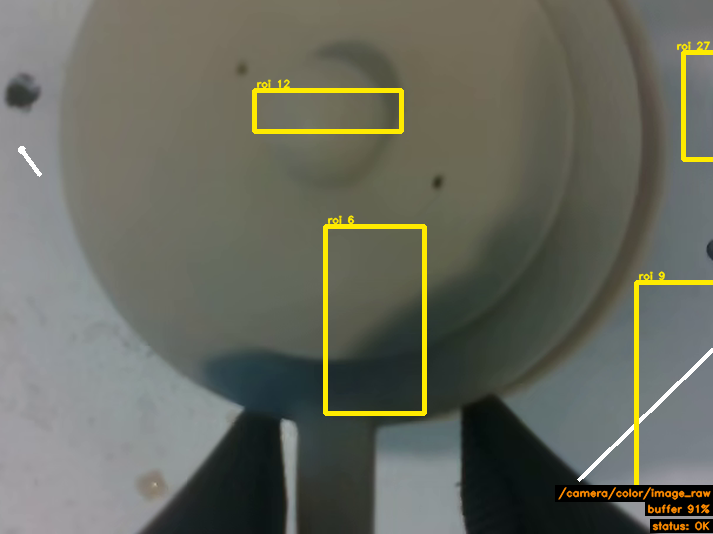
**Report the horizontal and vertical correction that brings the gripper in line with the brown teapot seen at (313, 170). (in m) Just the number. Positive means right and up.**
-0.01, 0.04

